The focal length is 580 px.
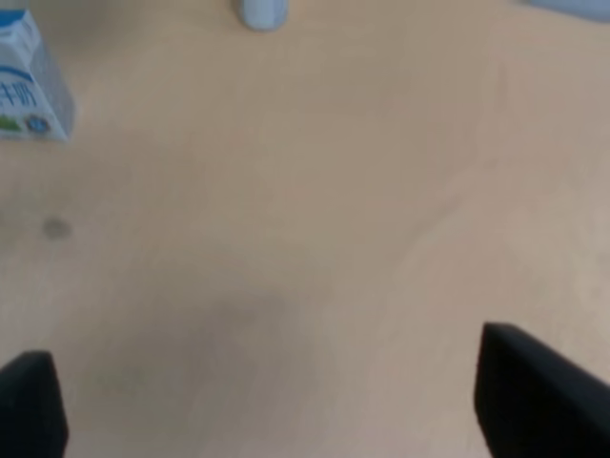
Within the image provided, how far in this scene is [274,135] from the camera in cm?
50.3

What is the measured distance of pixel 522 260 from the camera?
43.3cm

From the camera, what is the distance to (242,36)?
22.46 inches

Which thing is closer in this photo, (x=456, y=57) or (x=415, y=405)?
(x=415, y=405)

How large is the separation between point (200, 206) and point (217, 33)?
0.670 feet

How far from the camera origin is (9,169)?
1.615 feet

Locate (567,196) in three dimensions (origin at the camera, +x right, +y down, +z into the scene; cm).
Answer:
(20.1, -3.5, 46.1)

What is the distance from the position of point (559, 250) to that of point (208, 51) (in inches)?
14.21

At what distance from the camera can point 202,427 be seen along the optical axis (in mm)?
377

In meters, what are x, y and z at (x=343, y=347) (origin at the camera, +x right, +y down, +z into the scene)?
(0.023, 0.073, 0.402)

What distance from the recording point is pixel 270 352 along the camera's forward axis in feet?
1.318

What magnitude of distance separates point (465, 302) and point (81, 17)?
46.5 centimetres

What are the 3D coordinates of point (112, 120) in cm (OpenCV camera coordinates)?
(-17.4, -10.6, 51.7)

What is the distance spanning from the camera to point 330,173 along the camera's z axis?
48.1 centimetres

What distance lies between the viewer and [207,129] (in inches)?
20.05

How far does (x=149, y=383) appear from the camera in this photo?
0.393m

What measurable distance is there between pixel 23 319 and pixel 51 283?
0.102 ft

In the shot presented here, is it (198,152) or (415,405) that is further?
(198,152)

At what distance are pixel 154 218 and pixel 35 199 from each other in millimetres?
101

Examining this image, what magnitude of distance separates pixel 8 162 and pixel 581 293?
0.465 m
